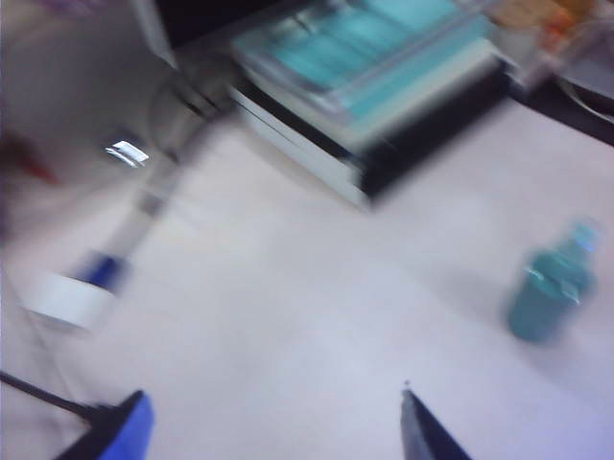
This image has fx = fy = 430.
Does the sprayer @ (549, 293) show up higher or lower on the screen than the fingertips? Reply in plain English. In the frame, the sprayer @ (549, 293) appears higher than the fingertips.
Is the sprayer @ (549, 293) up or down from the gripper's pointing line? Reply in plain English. Move the gripper down.
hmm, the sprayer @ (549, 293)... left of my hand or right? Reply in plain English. Right, judging by the image.
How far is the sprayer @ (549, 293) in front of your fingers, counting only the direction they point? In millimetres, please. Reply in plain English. 193 millimeters from the fingertips.
